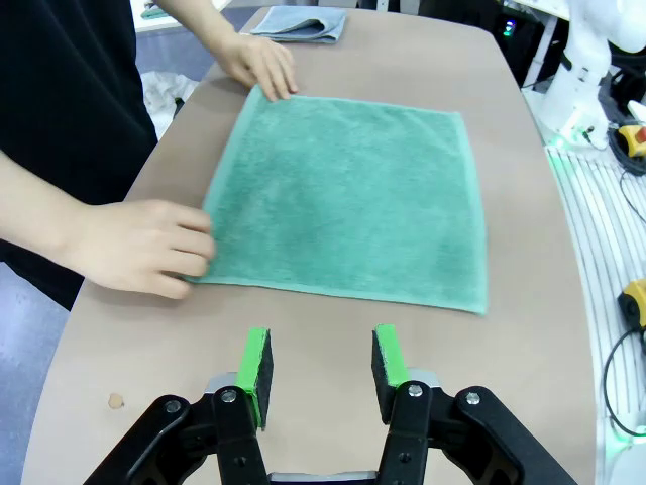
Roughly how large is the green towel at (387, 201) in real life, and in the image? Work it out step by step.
Real size ≈ 34.4 cm
Edge pixels: (212, 182), (482, 212)
Size in the image = √((482 − 212)² + (212 − 182)²) = 272 px
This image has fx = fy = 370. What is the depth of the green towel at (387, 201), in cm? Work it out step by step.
Distance = focal length × real size ÷ size in the image = 370 × 34.4 ÷ 272 = 46.8 cm
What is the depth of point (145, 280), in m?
0.307
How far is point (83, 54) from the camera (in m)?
0.337
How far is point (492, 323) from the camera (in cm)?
34.9
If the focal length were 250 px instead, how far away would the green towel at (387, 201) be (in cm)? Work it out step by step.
Distance = focal length × real size ÷ size in the image = 250 × 34.4 ÷ 272 = 31.6 cm
